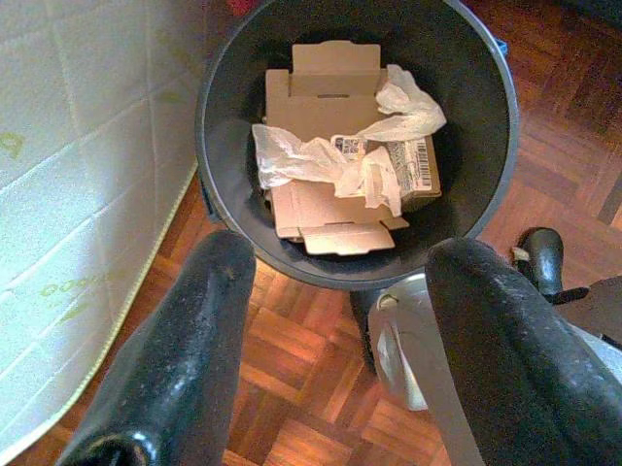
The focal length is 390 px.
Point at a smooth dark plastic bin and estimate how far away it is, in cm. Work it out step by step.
Location: (218, 87)
Endpoints: (197, 145), (518, 145)
Size in the image = 518 - 197 = 321 px
True size ≈ 29.3 cm
Depth = focal length × true size / size in the image = 390 × 29.3 / 321 = 35.6 cm
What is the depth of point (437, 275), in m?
0.099
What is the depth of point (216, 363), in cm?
6.5
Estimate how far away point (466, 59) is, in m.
0.381
